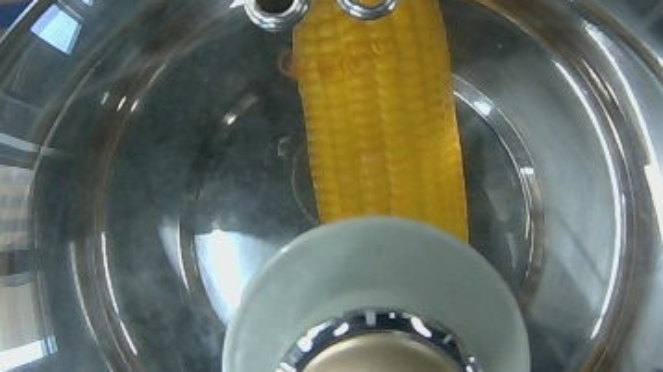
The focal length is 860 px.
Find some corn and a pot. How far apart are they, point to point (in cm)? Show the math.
Corn: at (373, 76), depth ~ 25.7 cm
Pot: at (160, 132), depth ~ 27.3 cm
Difference in the image plane ~ 6.9 cm
Depth difference = 27.3 - 25.7 = 1.6 cm
Straight-line distance = sqrt(difference in the image plane**2 + depth difference**2) = sqrt(6.9**2 + 1.6**2) = 7.1 cm
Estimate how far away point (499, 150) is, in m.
0.302
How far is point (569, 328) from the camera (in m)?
0.284
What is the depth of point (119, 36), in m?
0.231
